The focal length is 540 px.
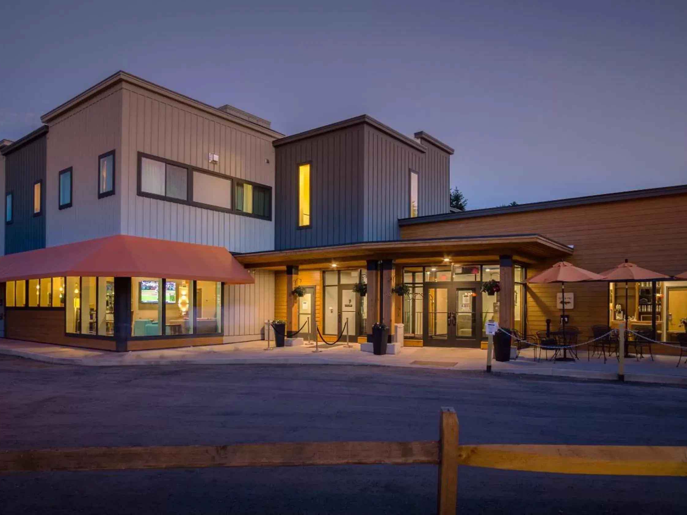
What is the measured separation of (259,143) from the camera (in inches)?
880

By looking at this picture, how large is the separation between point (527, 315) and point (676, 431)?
1183 centimetres

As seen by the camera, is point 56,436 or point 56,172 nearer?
point 56,436

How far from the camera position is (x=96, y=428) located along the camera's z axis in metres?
7.24

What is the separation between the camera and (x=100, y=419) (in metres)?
7.81

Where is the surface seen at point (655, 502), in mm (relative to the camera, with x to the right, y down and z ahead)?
(2701, 2127, 4610)

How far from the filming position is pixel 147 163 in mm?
18206

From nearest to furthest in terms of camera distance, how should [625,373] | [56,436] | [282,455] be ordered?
[282,455]
[56,436]
[625,373]

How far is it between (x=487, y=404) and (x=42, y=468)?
7.36 meters

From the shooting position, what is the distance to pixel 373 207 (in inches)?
816

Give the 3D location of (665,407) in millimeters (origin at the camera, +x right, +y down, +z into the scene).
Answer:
(5309, 2479, 8777)

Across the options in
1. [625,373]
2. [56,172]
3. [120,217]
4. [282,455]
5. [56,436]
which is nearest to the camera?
[282,455]

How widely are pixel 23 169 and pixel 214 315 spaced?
11514 mm

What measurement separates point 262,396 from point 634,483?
20.6ft

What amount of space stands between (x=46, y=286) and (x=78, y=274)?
6713mm

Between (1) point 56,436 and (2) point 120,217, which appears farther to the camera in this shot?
(2) point 120,217

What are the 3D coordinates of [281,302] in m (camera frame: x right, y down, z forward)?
(-2.58, 1.89, 22.59)

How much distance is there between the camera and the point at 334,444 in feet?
9.73

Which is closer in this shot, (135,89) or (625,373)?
(625,373)

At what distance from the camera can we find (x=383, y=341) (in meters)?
16.7

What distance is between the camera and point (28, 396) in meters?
9.88

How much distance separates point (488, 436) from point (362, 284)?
12.5 metres

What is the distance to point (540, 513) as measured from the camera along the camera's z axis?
14.3 ft
